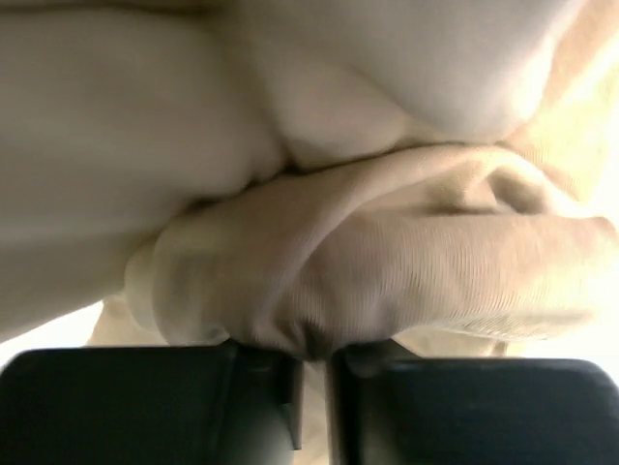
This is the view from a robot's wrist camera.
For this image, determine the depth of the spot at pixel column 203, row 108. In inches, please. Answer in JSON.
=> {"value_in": 3.2}
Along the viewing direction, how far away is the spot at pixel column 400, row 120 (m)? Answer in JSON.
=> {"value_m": 0.087}
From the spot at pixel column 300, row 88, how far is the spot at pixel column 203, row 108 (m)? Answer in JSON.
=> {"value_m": 0.021}
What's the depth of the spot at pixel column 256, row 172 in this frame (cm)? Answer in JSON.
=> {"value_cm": 9.2}
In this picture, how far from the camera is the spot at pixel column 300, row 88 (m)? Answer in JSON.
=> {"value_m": 0.079}
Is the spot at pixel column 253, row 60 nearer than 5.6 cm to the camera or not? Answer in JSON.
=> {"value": false}
